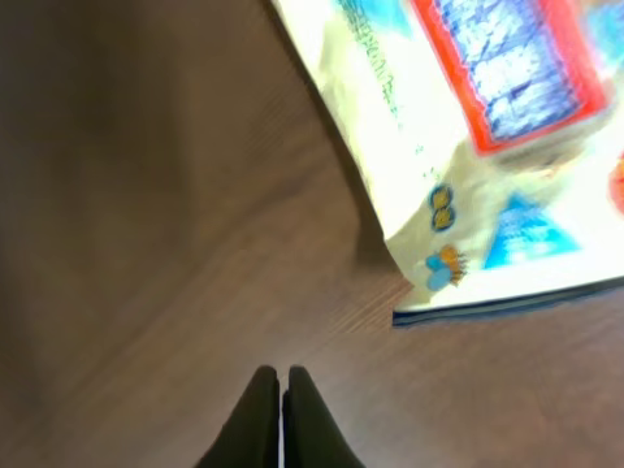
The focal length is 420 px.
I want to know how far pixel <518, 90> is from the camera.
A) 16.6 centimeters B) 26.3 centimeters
A
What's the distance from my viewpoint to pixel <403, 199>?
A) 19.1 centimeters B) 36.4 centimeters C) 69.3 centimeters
A
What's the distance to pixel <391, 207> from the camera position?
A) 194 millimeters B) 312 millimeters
A
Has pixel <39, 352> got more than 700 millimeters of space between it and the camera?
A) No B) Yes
A
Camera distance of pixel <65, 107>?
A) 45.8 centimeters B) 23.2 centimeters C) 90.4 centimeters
B
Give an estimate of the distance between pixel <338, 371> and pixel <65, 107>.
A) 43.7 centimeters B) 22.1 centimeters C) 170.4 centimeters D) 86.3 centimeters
B
